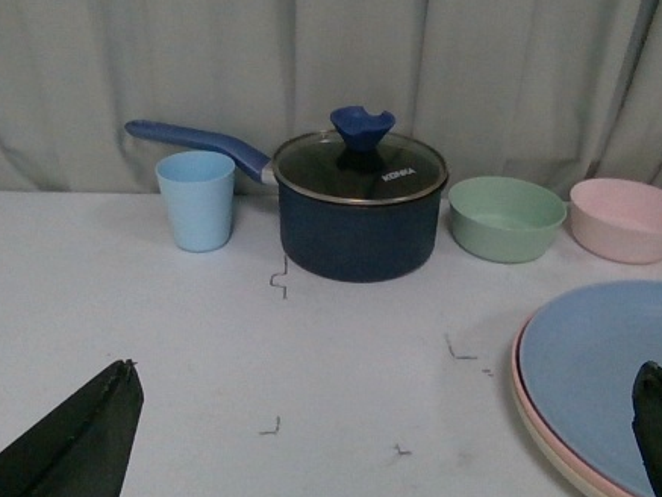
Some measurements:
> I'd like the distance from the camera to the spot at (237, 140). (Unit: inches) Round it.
25 in
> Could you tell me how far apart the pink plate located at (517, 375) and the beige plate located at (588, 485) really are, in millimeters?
88 mm
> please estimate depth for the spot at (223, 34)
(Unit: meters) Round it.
0.58 m
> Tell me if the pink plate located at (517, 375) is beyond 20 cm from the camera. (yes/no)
yes
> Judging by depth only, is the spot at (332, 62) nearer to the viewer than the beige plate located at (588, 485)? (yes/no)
no
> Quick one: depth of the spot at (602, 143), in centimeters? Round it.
67 cm
